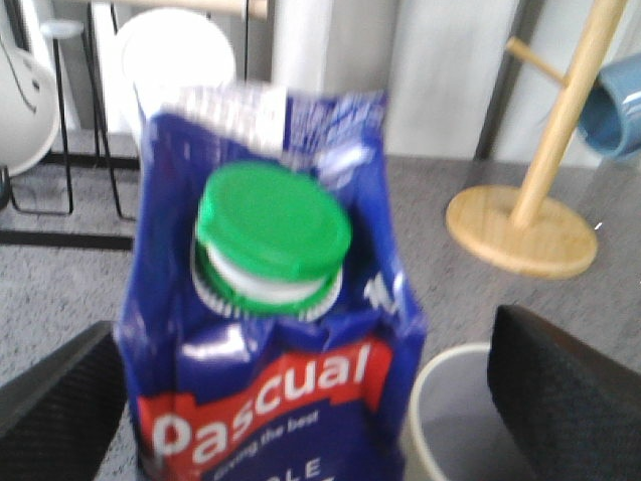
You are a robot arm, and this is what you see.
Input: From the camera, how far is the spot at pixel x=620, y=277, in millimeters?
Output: 428 mm
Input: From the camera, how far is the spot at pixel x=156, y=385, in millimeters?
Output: 87 mm
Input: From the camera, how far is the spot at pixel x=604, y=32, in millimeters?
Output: 331 mm
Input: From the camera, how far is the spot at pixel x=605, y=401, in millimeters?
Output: 79 mm
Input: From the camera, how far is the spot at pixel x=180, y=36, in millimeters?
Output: 299 mm
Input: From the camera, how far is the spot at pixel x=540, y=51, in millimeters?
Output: 494 mm
